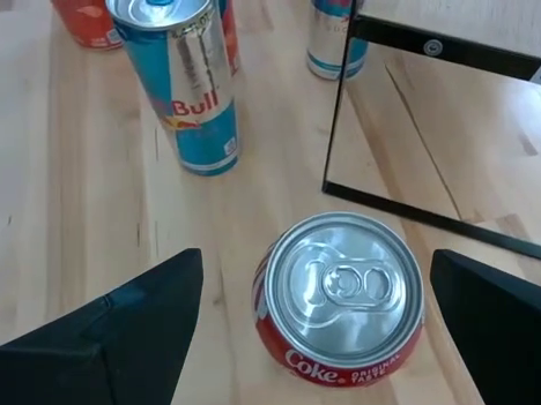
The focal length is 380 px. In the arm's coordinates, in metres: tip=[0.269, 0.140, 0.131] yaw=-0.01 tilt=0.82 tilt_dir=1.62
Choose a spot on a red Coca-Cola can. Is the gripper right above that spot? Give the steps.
Red Coca-Cola can: at (338, 293)
Going straight down, the gripper lands at: (326, 283)
Error right in the picture ≈ 0.004 m
Error up in the picture ≈ -0.003 m
Picture right, in the arm's axes = (cos(yaw), sin(yaw)) = (cos(-0.01), sin(-0.01)) = (1.000, -0.010)
Picture up, in the arm's axes = (-sin(yaw), cos(yaw)) = (0.010, 1.000)
Move = error right · picture right + error up · picture up = 0.004 · (1.000, -0.010) + (-0.003) · (0.010, 1.000) = (0.004, -0.003) m
Target = tip + move = (0.269, 0.140) + (0.004, -0.003) = (0.273, 0.137) m
Length of the move = √(0.004² + (-0.003)²) = 0.005 m
Lined up (within 0.02 m)? 0.005 < 0.02, so yes
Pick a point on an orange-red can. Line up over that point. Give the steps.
Orange-red can: at (91, 30)
Going straight down, the gripper lands at: (326, 283)
Error right in the picture ≈ -0.192 m
Error up in the picture ≈ 0.247 m
Picture right, in the arm's axes = (cos(yaw), sin(yaw)) = (cos(-0.01), sin(-0.01)) = (1.000, -0.010)
Picture up, in the arm's axes = (-sin(yaw), cos(yaw)) = (0.010, 1.000)
Move = error right · picture right + error up · picture up = -0.192 · (1.000, -0.010) + 0.247 · (0.010, 1.000) = (-0.190, 0.249) m
Target = tip + move = (0.269, 0.140) + (-0.190, 0.249) = (0.079, 0.389) m
Length of the move = √((-0.190)² + 0.249²) = 0.313 m
Lined up to begin with (within 0.02 m)? 0.313 ≥ 0.02, so no
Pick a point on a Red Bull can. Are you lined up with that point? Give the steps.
Red Bull can: at (169, 29)
Going straight down, the gripper lands at: (326, 283)
Error right in the picture ≈ -0.069 m
Error up in the picture ≈ 0.118 m
Picture right, in the arm's axes = (cos(yaw), sin(yaw)) = (cos(-0.01), sin(-0.01)) = (1.000, -0.010)
Picture up, in the arm's axes = (-sin(yaw), cos(yaw)) = (0.010, 1.000)
Move = error right · picture right + error up · picture up = -0.069 · (1.000, -0.010) + 0.118 · (0.010, 1.000) = (-0.068, 0.119) m
Target = tip + move = (0.269, 0.140) + (-0.068, 0.119) = (0.201, 0.259) m
Length of the move = √((-0.068)² + 0.119²) = 0.137 m
Lined up (within 0.02 m)? 0.137 ≥ 0.02, so no
